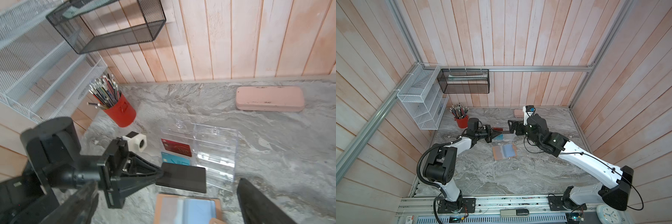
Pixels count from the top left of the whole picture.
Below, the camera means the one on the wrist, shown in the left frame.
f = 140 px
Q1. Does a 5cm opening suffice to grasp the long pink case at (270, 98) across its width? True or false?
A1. false

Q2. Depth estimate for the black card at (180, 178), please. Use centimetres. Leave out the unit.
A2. 25.0

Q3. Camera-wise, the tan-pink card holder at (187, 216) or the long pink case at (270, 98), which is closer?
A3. tan-pink card holder

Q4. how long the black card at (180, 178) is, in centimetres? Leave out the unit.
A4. 7.5

